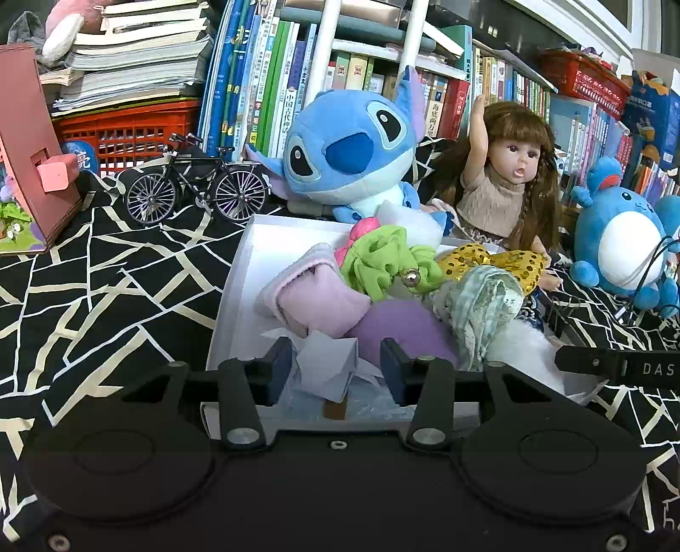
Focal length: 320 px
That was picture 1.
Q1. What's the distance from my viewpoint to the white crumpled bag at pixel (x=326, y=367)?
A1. Approximately 154 mm.

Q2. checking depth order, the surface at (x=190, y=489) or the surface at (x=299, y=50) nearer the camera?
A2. That would be the surface at (x=190, y=489).

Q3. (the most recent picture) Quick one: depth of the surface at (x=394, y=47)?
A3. I'd estimate 354 mm.

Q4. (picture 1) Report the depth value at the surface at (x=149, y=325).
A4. It's 197 mm away.

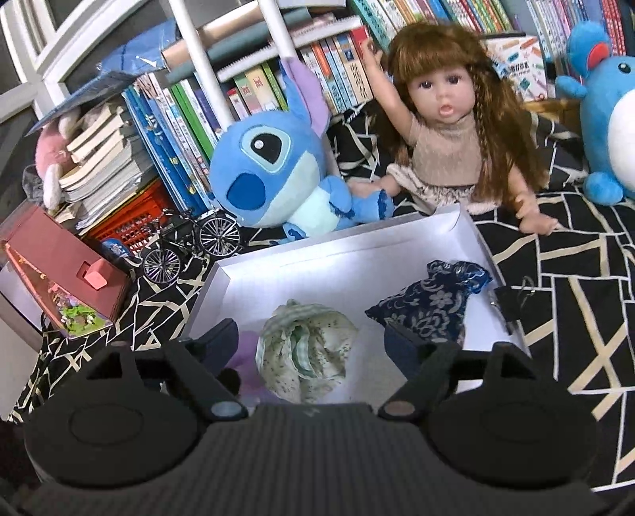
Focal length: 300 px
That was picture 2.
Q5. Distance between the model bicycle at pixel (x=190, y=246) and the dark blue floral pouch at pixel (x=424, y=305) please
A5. Around 359 mm.

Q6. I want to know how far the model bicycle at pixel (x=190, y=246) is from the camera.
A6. Estimated at 431 mm.

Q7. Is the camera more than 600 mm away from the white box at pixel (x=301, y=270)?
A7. no

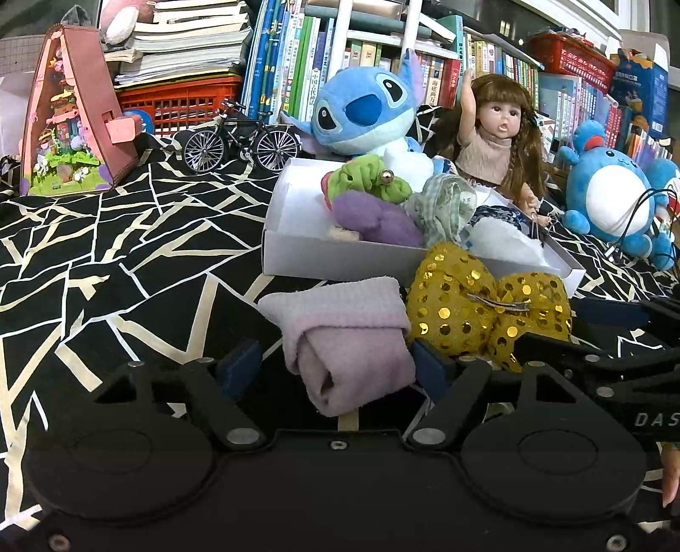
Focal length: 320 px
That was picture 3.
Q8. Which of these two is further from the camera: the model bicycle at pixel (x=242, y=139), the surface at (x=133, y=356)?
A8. The model bicycle at pixel (x=242, y=139).

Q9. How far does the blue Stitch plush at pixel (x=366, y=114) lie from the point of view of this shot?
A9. 365 mm or so.

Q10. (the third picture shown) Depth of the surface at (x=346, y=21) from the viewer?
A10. Roughly 383 mm.

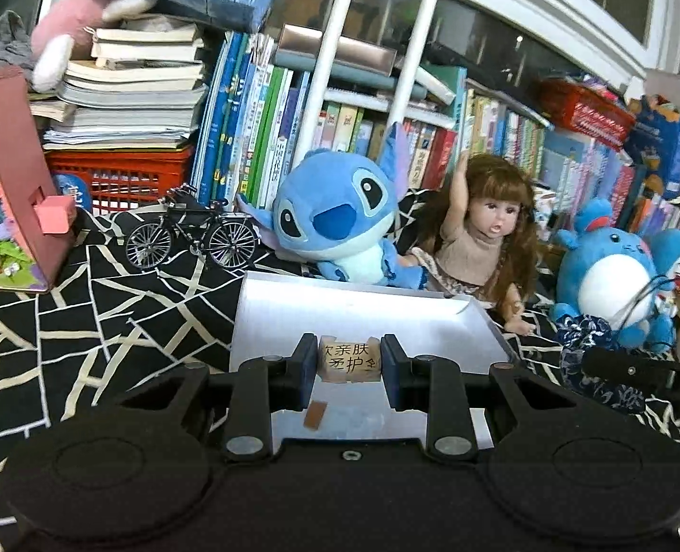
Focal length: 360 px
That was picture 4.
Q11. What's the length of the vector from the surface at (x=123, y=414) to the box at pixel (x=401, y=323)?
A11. Somewhere around 376 mm.

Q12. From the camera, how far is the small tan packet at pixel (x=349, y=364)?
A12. I'd say 136 mm.

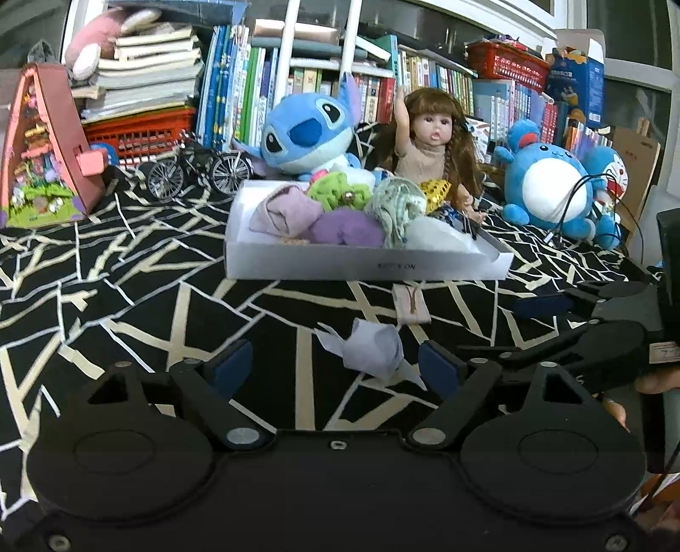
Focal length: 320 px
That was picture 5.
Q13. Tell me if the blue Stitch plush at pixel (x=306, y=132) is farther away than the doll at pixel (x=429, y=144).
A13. no

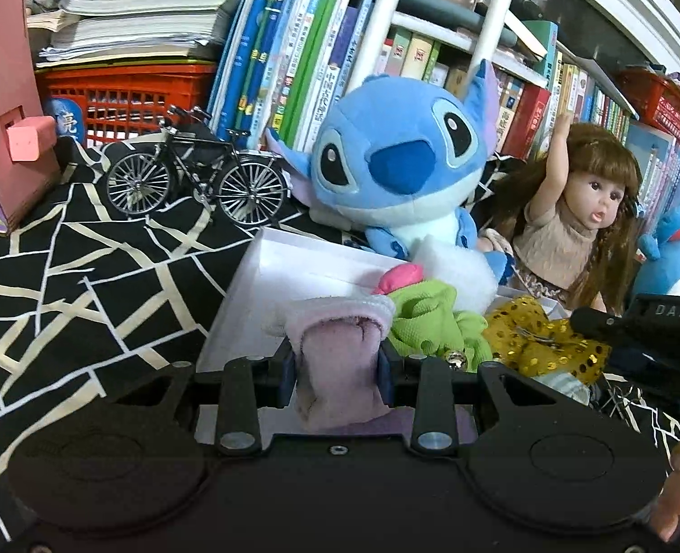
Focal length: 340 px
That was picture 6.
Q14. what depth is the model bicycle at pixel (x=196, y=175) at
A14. Somewhere near 285 mm.

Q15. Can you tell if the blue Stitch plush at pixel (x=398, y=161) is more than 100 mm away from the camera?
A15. yes

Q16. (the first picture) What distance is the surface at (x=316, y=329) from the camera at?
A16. 182 mm from the camera.

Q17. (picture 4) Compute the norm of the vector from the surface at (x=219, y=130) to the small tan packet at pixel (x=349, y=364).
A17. Straight line: 375 mm.

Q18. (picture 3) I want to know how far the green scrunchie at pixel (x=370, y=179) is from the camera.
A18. I'd say 289 mm.

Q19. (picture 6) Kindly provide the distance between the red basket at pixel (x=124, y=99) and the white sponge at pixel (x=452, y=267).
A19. Around 343 mm, point to point.

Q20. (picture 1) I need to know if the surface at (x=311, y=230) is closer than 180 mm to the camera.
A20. no

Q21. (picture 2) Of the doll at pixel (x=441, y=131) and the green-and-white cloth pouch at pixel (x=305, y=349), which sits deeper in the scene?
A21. The doll is deeper.

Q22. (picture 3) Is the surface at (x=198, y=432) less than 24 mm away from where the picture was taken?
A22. no

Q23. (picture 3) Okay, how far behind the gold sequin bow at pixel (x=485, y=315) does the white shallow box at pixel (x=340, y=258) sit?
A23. I'd say 56 mm.

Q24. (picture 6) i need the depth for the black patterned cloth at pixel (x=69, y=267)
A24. Roughly 191 mm.

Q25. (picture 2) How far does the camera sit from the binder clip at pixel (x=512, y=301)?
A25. Close to 177 mm.

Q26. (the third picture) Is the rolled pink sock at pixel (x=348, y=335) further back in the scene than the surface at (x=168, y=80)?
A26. no

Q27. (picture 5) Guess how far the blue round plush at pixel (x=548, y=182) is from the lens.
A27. I'd estimate 492 mm.

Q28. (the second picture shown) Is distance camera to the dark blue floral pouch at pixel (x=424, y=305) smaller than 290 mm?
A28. yes

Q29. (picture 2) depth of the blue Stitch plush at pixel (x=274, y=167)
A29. Approximately 280 mm.

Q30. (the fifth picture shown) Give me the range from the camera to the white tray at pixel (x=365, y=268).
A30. About 279 mm from the camera.

